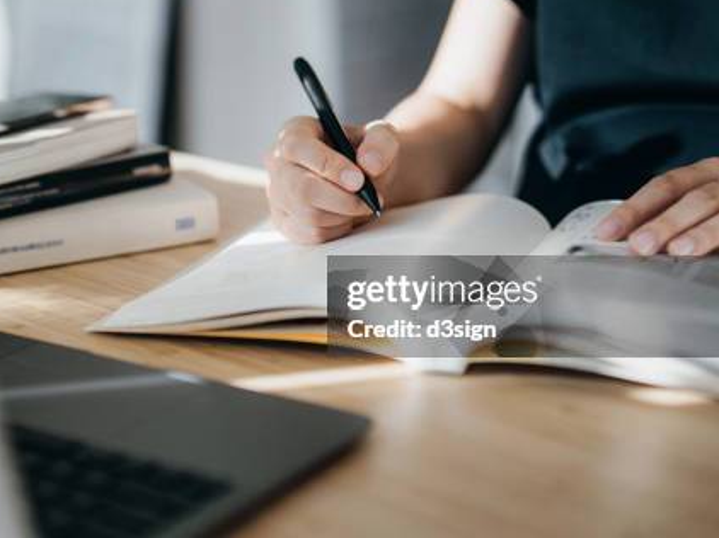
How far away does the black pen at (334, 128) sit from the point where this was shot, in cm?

138.2

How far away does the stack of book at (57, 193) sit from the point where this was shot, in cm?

142.6

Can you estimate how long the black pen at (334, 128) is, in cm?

13.2

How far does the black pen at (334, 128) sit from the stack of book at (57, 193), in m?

0.220

